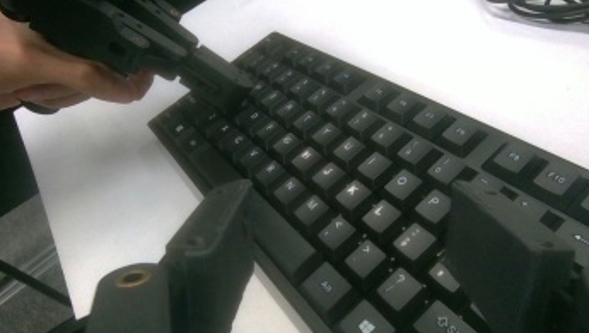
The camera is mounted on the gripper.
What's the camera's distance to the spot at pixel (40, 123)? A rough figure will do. Approximately 37cm.
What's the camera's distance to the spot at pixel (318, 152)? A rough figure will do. Approximately 20cm.
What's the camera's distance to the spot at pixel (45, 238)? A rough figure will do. Approximately 128cm.
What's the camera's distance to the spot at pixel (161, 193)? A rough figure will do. Approximately 25cm.
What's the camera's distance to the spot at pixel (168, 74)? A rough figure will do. Approximately 22cm.
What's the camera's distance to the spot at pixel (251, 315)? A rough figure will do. Approximately 17cm.
